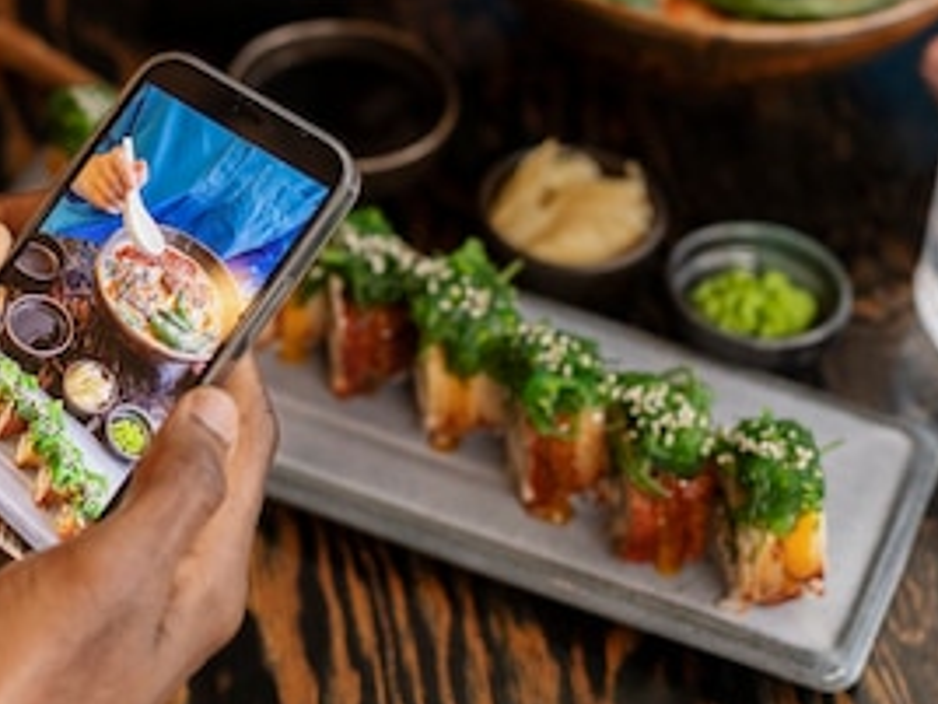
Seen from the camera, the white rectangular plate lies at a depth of 97.9 centimetres.
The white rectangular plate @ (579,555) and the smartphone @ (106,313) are 15.2 centimetres apart.
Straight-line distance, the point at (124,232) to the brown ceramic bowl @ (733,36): 23.0 centimetres.
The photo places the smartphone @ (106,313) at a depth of 93.4 centimetres.
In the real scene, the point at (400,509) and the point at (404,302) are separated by 6.2 centimetres, point to point.
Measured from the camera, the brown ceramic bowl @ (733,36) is 107.1 centimetres away.
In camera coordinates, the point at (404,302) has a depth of 101.7 centimetres.
